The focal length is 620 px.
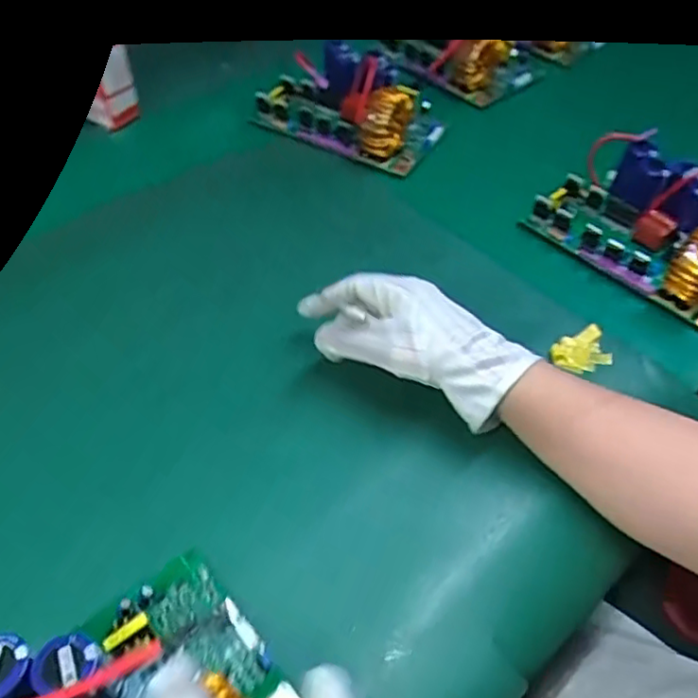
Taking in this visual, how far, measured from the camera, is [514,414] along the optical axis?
1.343ft

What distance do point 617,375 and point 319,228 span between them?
288mm

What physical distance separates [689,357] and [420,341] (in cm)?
24.9

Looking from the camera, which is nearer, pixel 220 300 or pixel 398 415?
pixel 398 415

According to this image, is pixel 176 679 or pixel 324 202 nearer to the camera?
pixel 176 679

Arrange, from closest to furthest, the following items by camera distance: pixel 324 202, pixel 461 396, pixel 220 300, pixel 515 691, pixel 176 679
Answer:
pixel 176 679
pixel 515 691
pixel 461 396
pixel 220 300
pixel 324 202

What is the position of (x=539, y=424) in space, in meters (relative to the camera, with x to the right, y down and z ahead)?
(0.124, 0.049, 0.403)

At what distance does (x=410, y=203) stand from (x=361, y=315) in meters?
0.232

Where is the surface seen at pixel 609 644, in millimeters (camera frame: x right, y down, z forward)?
(215, 244, 512)

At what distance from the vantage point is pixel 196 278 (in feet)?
1.688

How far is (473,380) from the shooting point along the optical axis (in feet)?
1.302

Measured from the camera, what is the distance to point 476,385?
396 mm

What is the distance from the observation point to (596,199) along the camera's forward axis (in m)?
0.596

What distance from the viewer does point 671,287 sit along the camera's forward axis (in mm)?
523

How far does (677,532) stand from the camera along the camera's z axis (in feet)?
1.267

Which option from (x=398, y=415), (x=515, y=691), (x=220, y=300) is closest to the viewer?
(x=515, y=691)

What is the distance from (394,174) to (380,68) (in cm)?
12.1

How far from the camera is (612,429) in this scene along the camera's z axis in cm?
38.7

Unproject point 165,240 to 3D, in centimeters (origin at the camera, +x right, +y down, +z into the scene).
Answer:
(-15.4, -9.1, 52.3)

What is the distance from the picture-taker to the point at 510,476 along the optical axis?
16.68 inches

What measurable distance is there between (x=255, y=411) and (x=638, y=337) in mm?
312

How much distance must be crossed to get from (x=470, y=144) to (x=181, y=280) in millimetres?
413
